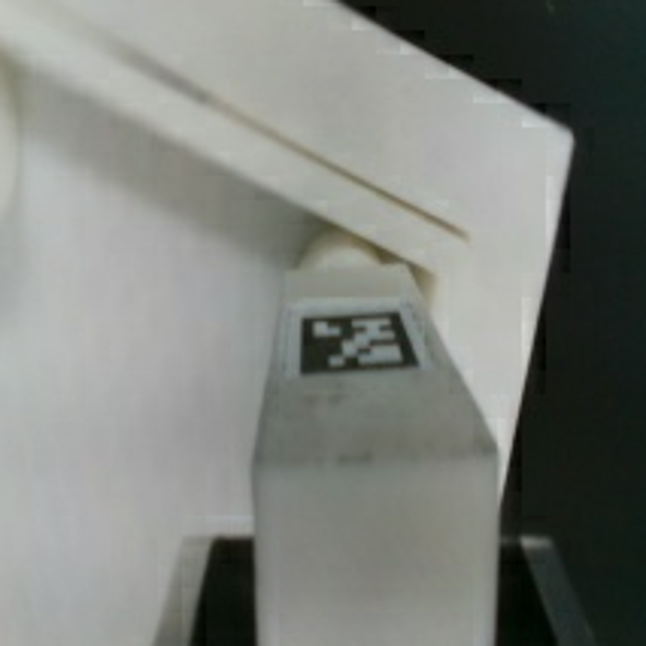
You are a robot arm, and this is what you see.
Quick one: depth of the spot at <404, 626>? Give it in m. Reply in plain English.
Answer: The depth is 0.066 m.
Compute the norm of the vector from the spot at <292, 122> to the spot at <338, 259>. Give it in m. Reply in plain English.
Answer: Close to 0.022 m.
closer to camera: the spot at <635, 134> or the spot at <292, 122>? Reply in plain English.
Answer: The nearer one is the spot at <292, 122>.
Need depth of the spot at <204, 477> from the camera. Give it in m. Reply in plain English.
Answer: Looks like 0.155 m.
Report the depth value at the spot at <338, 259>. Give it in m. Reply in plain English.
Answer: About 0.123 m from the camera.
